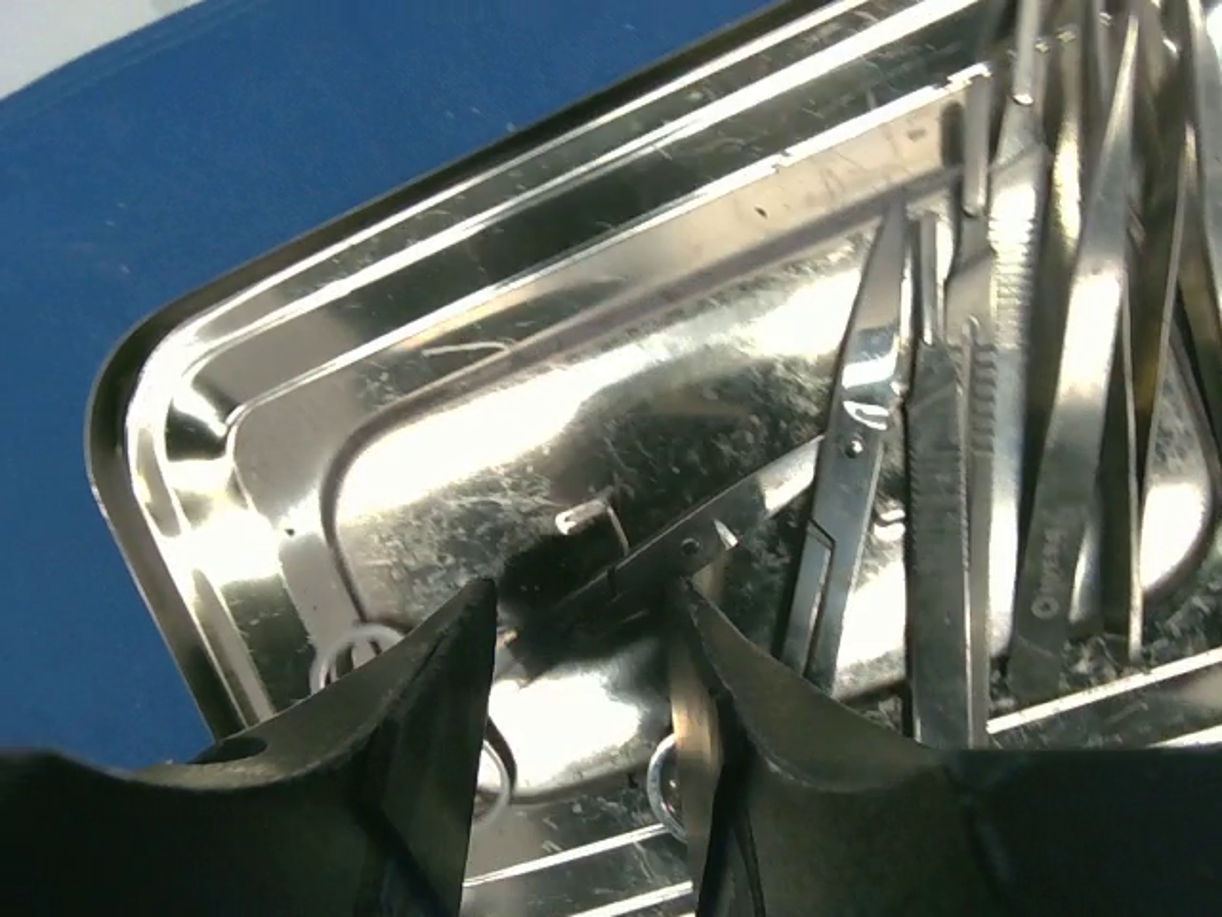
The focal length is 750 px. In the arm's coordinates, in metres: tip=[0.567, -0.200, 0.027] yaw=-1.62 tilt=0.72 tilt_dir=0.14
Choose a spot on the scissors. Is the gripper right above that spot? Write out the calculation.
Scissors: at (871, 377)
Spot straight below the gripper: (589, 577)
Error right in the picture ~ 0.055 m
Error up in the picture ~ 0.043 m
Picture right, in the arm's axes = (cos(yaw), sin(yaw)) = (cos(-1.62), sin(-1.62)) = (-0.049, -0.999)
Picture up, in the arm's axes = (-sin(yaw), cos(yaw)) = (0.999, -0.049)
Move = error right * picture right + error up * picture up = 0.055 * (-0.049, -0.999) + 0.043 * (0.999, -0.049) = (0.040, -0.057) m
Target = tip + move = (0.567, -0.200) + (0.040, -0.057) = (0.607, -0.257) m
Length of the move = sqrt(0.040**2 + (-0.057)**2) = 0.070 m
Lined up (within 0.02 m)? 0.070 >= 0.02, so no
